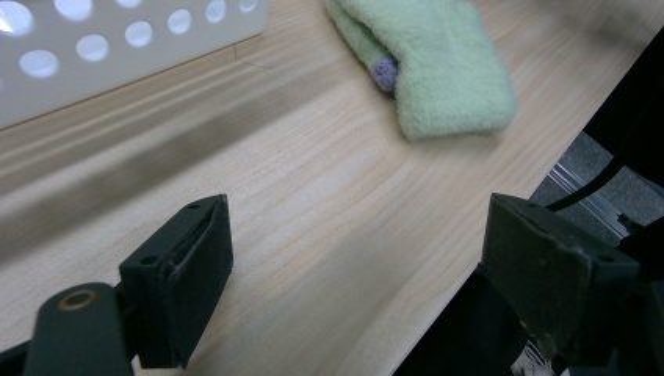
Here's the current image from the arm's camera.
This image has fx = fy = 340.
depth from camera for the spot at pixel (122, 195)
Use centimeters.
Around 10.6 cm
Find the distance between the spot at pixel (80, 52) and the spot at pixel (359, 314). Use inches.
Around 4.7 in
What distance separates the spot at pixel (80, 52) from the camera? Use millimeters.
Around 103 mm
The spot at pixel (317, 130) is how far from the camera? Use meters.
Around 0.140 m
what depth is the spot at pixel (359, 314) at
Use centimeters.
Around 10.9 cm
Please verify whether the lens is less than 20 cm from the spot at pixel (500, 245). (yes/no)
Yes
